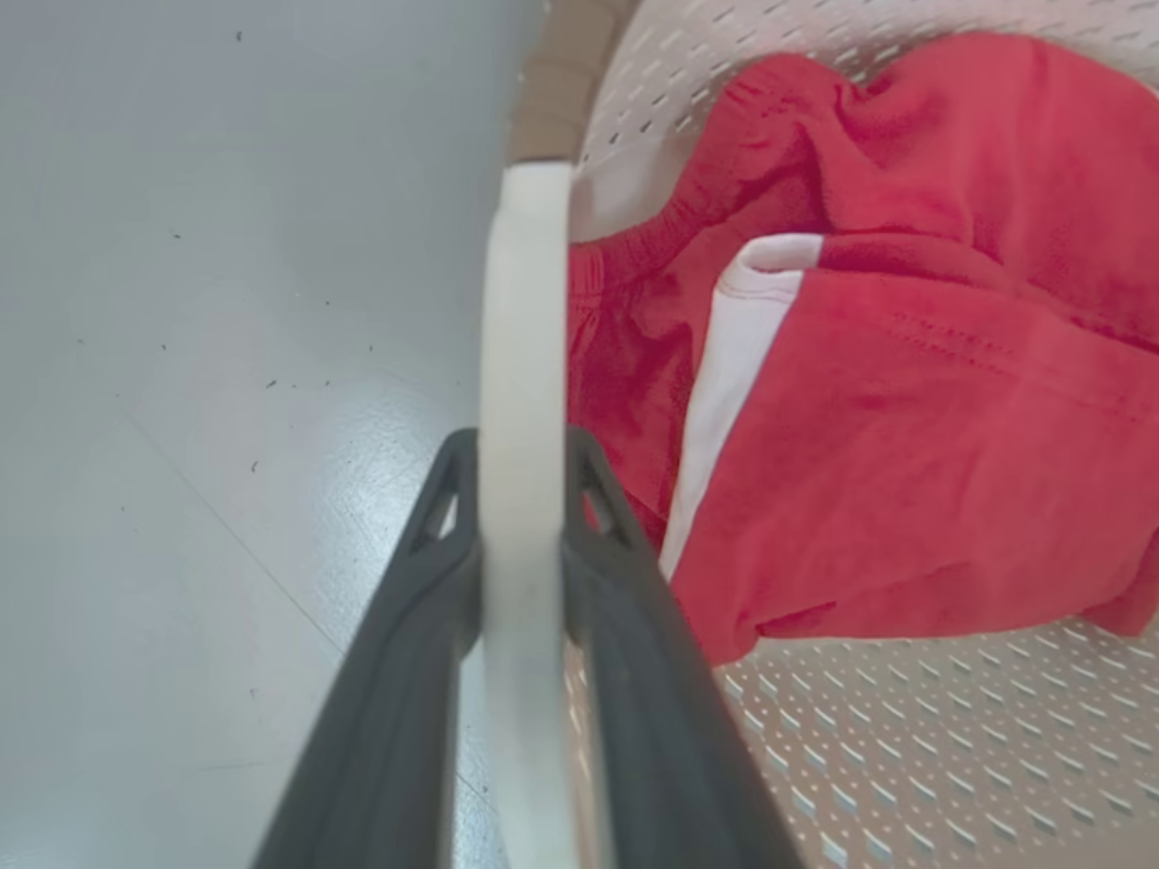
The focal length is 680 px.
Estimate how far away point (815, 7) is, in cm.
17.0
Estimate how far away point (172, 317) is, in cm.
26.4
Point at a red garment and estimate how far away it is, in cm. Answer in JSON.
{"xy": [983, 420], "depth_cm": 17.8}
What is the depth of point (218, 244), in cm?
26.2
